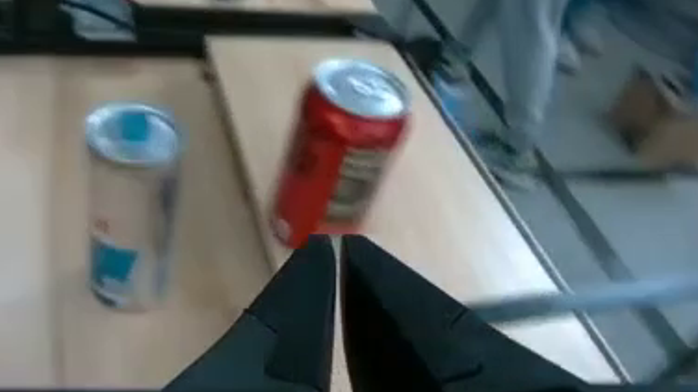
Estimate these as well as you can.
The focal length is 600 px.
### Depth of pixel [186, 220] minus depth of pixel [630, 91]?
-6 ft

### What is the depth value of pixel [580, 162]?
7 ft

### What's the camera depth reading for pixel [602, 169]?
7 ft

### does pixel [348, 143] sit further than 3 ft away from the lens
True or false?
False

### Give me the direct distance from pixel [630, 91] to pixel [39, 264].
8 ft

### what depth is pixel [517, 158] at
7 ft

